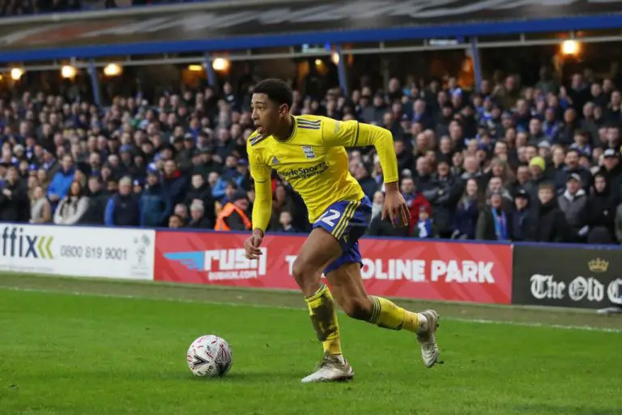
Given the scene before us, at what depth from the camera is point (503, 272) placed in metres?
16.9

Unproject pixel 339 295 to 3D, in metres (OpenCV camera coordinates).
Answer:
(0.22, 0.67, 8.89)

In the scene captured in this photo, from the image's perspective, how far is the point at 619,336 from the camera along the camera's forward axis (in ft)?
43.1

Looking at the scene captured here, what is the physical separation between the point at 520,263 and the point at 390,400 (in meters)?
9.45

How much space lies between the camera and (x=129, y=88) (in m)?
32.8

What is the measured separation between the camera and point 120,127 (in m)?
28.8

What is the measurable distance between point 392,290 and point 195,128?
31.1 feet

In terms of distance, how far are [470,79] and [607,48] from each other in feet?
10.8

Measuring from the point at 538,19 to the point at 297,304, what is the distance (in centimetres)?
1025

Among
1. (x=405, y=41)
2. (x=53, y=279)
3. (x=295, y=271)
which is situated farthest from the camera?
(x=405, y=41)

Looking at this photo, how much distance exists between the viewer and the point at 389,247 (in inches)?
708

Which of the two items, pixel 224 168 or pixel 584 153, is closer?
pixel 584 153

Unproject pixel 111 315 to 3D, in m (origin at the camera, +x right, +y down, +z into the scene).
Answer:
(-2.53, 1.37, 14.79)

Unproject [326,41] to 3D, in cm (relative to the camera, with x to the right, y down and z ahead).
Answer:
(38, -396, 2795)

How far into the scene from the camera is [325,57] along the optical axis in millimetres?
28406

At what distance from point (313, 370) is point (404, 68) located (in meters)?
17.9

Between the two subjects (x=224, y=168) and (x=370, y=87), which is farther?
(x=370, y=87)

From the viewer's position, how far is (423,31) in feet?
85.7

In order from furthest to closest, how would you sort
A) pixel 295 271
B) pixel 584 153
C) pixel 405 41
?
1. pixel 405 41
2. pixel 584 153
3. pixel 295 271

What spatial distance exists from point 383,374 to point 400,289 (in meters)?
8.50

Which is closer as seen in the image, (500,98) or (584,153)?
(584,153)

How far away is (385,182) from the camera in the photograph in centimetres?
850

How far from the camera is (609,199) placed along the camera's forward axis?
54.6 ft
